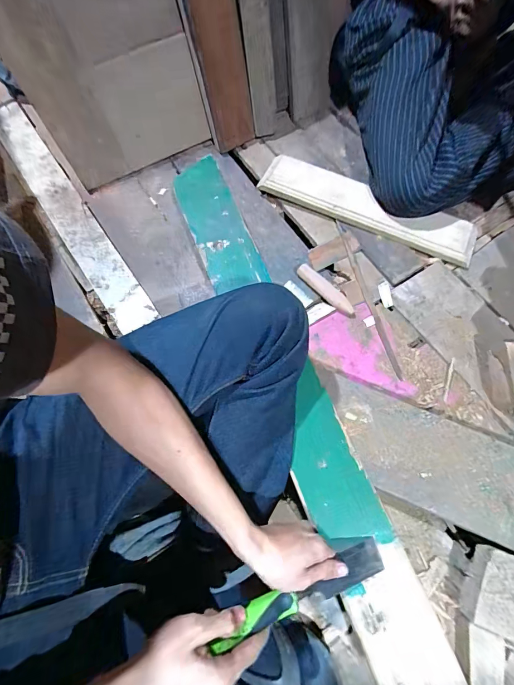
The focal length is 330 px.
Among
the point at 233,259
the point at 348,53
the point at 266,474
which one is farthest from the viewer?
the point at 348,53

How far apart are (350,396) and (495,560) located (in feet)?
1.063

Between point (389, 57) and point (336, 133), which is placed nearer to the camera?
point (389, 57)

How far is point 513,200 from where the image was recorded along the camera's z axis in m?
0.770

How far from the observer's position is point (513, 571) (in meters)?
0.489

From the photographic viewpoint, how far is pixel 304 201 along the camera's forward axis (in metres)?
0.765

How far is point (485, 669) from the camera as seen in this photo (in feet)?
1.552

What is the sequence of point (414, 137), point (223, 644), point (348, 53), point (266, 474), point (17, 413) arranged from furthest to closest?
point (348, 53) → point (414, 137) → point (266, 474) → point (17, 413) → point (223, 644)

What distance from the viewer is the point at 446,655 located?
392 millimetres

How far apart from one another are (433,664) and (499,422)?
405 mm

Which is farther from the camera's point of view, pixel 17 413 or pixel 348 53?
pixel 348 53

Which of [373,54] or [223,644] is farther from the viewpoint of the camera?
[373,54]

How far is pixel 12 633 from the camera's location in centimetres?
30.1

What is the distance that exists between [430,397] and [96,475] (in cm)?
57.5

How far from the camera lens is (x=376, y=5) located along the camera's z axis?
0.665 m

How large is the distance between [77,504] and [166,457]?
12.1 centimetres

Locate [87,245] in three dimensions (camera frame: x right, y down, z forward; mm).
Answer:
(-389, -222, 745)

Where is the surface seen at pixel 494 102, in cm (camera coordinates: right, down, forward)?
(48.0, -48.7, 65.8)

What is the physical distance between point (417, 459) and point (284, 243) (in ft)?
1.666

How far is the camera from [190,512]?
17.80 inches

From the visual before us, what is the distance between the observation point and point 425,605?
0.405 m

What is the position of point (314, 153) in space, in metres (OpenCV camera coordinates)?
(0.143, -0.473, 0.815)

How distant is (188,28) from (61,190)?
450 mm
